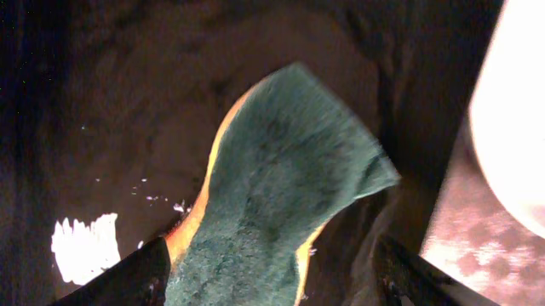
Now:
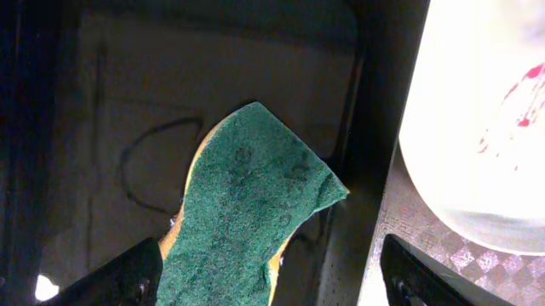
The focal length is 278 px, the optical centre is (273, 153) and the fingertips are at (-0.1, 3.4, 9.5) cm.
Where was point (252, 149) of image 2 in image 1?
[288, 120]
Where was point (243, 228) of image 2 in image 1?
[273, 213]
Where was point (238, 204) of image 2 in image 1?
[270, 185]
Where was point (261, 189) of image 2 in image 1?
[297, 169]
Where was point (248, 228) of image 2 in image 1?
[279, 214]
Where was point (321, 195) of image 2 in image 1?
[365, 181]
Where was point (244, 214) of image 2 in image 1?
[276, 198]
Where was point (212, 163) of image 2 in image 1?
[241, 137]
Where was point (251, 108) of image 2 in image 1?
[290, 70]
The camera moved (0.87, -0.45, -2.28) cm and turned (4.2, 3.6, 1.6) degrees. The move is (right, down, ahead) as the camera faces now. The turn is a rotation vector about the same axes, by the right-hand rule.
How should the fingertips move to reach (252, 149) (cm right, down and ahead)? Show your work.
In image 1: (288, 120)
Lens distortion: small
Without the rotation = (288, 120) rotated by (-4.2, -3.6, -1.6) degrees = (270, 140)
Shift in x = 270 - 252 = 18 px
Pixels from centre = 270 - 273 = -3 px
Depth = (focal length × move right - pixels from centre × move ahead) / shift = (278 × 0.87 - (-3) × (-2.28)) / 18 = (241.86 - 6.84) / 18 = 235.02 / 18 = 13.1 cm
Right of the camera = (x - centre x) × depth / focal length = (252 - 273) × 13.1 / 278 = -1.0 cm
Down from the camera = (y - centre y) × depth / focal length = (149 - 153) × 13.1 / 278 = -0.2 cm
From the fingertips = (right, down, depth) - fingertips = (-1.0, -0.2, 13.1) - (-0.1, 3.4, 9.5) = (-0.9, -3.6, 3.6) cm
Between the fingers? no
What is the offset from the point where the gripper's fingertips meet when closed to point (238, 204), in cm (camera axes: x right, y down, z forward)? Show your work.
In image 1: (270, 185)
Lens distortion: small
Without the rotation = (270, 185) rotated by (-4.2, -3.6, -1.6) degrees = (254, 206)
Shift in x = 254 - 238 = 16 px
Pixels from centre = 254 - 273 = -19 px
Depth = (focal length × move right - pixels from centre × move ahead) / shift = (278 × 0.87 - (-19) × (-2.28)) / 16 = (241.86 - 43.32) / 16 = 198.54 / 16 = 12.4 cm
Right of the camera = (x - centre x) × depth / focal length = (238 - 273) × 12.4 / 278 = -1.6 cm
Down from the camera = (y - centre y) × depth / focal length = (204 - 153) × 12.4 / 278 = 2.3 cm
From the fingertips = (right, down, depth) - fingertips = (-1.6, 2.3, 12.4) - (-0.1, 3.4, 9.5) = (-1.5, -1.1, 2.9) cm
Between the fingers? no
